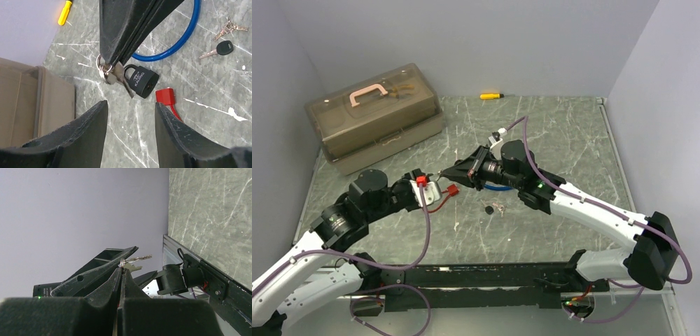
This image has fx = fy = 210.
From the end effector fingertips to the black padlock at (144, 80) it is 0.277 m.
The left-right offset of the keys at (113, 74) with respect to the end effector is 0.011 m left.
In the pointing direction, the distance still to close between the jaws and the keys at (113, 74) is 0.005 m.
